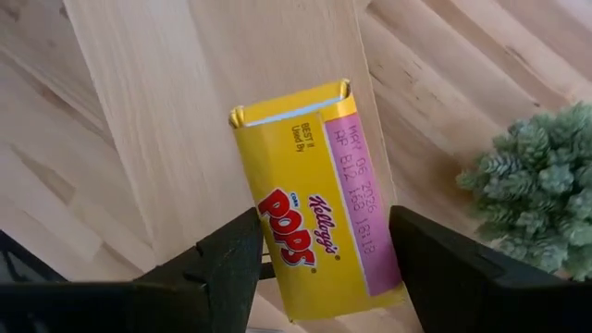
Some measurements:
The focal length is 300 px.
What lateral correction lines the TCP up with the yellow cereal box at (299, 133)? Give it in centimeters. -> 1.1 cm left, more or less.
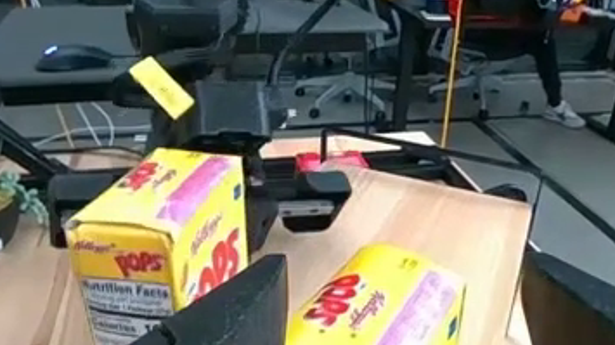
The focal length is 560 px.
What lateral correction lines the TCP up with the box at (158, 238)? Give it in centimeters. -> 7.2 cm left, more or less.
